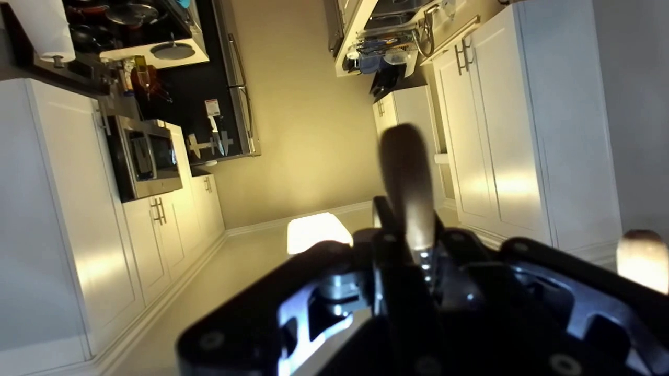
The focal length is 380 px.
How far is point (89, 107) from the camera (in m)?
1.653
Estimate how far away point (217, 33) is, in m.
3.087
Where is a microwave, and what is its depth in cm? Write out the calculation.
Position in the image: (138, 139)
Endpoints: (135, 120), (151, 195)
Apparent size = √((151 − 135)² + (195 − 120)²) = 77 px
Actual size ≈ 39.9 cm
Distance = focal length × actual size ÷ apparent size = 380 × 39.9 ÷ 77 = 196.9 cm
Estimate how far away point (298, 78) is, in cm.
394.7
